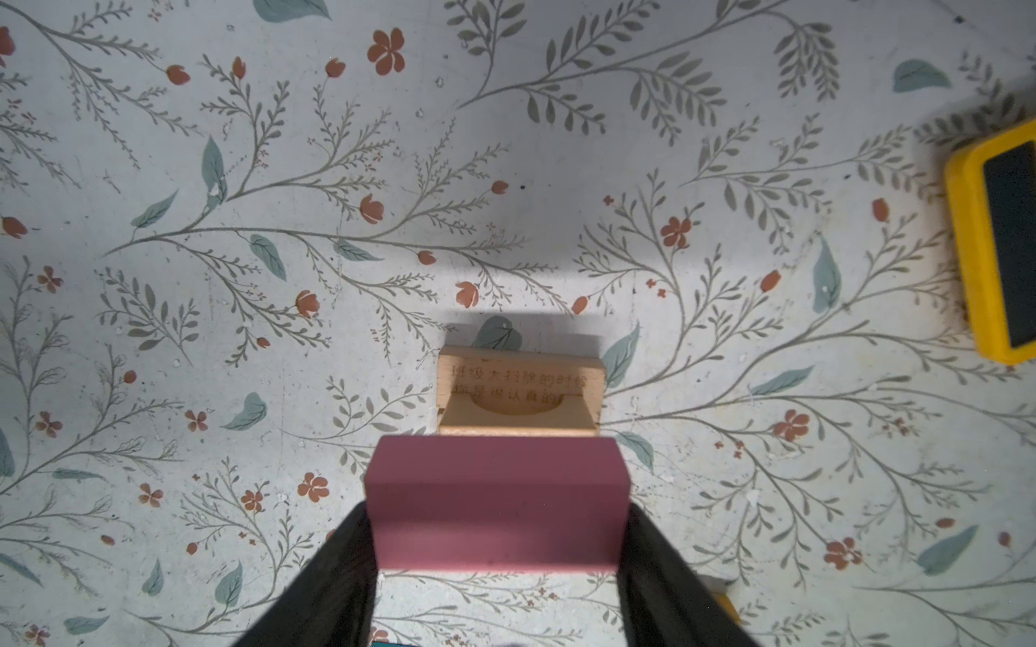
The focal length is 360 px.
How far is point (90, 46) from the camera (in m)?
0.156
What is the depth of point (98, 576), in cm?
21.3
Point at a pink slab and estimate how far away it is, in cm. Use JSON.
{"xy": [472, 502], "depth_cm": 8.5}
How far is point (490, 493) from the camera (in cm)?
8.4
